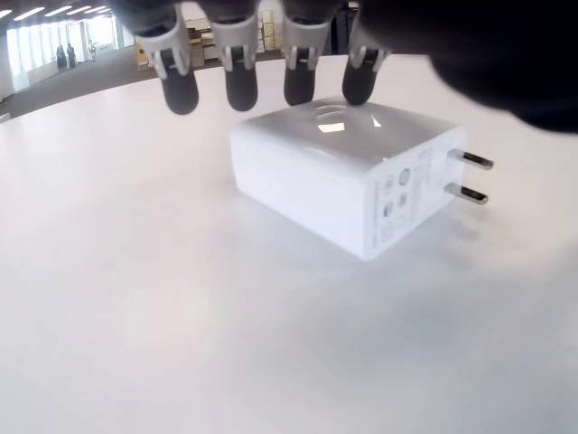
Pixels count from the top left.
(1) When you look at this picture and think about how far things are from the camera, which would you say is nearer, the point at (267, 189) or the point at (374, 146)? Reply in plain English.
Solution: The point at (374, 146) is the nearer one.
(2) which one is more distant the point at (259, 314) or the point at (520, 168)
Reply in plain English.
Solution: The point at (520, 168).
(3) Give me the range from the camera to the point at (559, 247). Reply in plain English.
Solution: About 3.6 inches.
(4) Tell me how far into the scene the point at (324, 398) sits, measured from the camera. Reply in plain English.
Solution: 2.5 inches from the camera.
(5) Find the distance between the point at (324, 398) and the point at (259, 314). Reply in plain English.
Solution: Looks like 1.1 inches.
(6) Estimate the true distance between the point at (520, 168) and the point at (559, 247). Reply in plain English.
Solution: The distance is about 2.4 inches.
